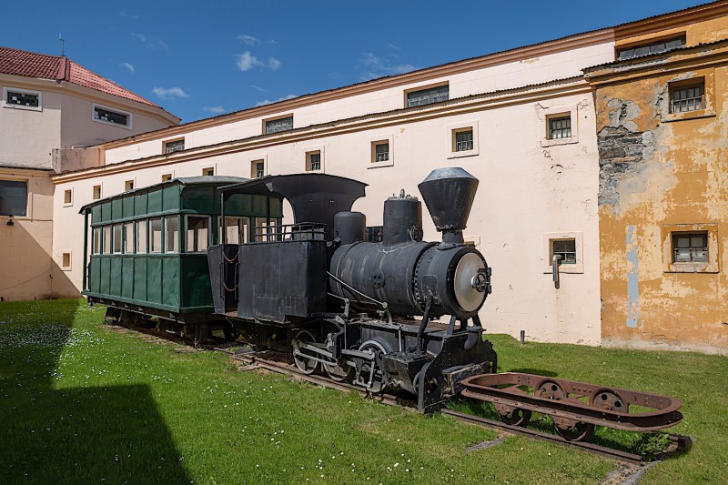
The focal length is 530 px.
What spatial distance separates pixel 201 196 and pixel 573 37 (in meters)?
10.4

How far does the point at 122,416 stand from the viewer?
22.0ft

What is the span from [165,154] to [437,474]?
19.8 metres

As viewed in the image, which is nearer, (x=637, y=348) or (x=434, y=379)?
(x=434, y=379)

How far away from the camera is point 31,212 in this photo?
24562 millimetres

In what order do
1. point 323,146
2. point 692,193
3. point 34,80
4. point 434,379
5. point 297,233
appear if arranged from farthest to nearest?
point 34,80 > point 323,146 > point 692,193 > point 297,233 > point 434,379

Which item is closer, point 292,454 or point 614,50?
point 292,454

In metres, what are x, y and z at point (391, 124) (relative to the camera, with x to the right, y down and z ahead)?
(0.82, -3.49, 15.69)

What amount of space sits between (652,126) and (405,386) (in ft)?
28.7

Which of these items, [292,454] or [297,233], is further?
[297,233]

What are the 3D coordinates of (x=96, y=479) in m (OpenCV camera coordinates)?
(-2.43, 2.17, 4.85)

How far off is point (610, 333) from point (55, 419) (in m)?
10.9

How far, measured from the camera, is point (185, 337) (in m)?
12.5

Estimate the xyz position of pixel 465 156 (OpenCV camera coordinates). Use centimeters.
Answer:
(276, -233, 1448)

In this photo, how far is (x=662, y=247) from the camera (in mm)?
11477

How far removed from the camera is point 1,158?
23.9m

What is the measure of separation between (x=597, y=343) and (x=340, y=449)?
29.2 feet

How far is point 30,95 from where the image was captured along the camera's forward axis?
2414 cm

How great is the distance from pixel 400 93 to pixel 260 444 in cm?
1326

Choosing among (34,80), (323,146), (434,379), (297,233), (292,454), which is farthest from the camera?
(34,80)

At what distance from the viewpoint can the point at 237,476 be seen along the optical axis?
4.92m

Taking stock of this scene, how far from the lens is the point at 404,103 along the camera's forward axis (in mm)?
16812

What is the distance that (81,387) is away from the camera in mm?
8102
